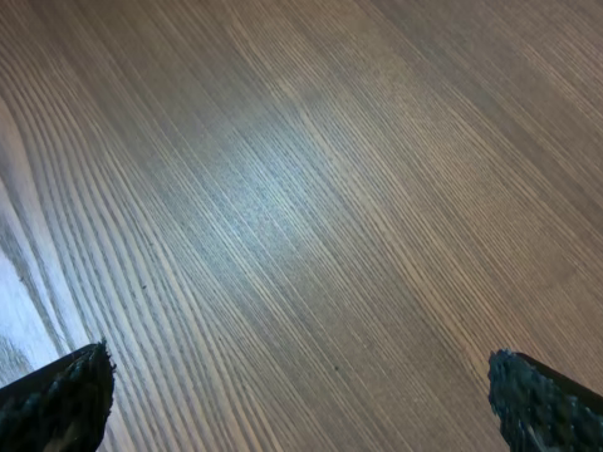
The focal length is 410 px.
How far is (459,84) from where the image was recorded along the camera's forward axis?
30.6 cm

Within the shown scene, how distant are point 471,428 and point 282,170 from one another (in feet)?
0.677

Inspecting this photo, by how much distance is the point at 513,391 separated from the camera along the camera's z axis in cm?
9.2

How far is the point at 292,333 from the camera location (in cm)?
26.1

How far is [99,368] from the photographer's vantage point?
0.091 metres

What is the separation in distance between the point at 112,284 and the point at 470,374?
0.781 ft

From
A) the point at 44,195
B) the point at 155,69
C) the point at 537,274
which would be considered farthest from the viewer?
the point at 155,69

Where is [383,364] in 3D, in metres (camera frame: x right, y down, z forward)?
(0.052, 0.087, 0.254)

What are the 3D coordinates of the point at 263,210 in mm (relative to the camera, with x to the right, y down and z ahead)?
(-26, -11, 283)

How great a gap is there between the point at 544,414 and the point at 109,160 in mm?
298

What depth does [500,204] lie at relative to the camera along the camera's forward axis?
0.281 metres

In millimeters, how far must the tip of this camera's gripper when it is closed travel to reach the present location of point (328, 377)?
170

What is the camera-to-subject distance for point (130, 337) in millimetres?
263

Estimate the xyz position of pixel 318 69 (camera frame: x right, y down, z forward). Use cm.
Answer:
(1.3, -12.0, 31.1)

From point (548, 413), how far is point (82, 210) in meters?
0.293

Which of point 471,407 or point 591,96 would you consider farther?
point 591,96

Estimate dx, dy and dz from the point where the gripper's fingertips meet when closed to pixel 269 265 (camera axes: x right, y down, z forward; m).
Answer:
(-0.023, -0.008, 0.177)

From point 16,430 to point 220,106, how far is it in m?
0.268

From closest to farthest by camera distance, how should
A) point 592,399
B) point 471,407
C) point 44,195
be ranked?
point 592,399 < point 471,407 < point 44,195

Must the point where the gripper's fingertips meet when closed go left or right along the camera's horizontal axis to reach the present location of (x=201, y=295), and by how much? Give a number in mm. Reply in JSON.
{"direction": "left", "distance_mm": 67}

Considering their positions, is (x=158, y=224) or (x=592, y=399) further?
(x=158, y=224)

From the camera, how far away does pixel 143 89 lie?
1.016 feet

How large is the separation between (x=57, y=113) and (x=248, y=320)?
0.211m

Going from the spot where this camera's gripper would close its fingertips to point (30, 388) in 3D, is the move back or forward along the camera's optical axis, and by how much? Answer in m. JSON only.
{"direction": "back", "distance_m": 0.024}

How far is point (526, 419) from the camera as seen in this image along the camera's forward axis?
0.281 feet

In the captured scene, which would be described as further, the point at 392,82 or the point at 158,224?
the point at 392,82

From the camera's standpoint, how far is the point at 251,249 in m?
0.276
